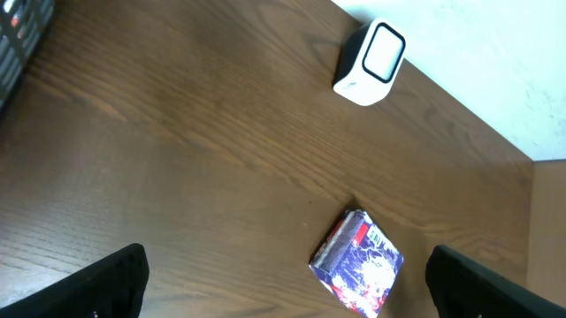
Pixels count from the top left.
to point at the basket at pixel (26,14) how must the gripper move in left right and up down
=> 9.4 inches to the left; 3.0 inches up.
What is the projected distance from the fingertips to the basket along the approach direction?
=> 8.8 inches.
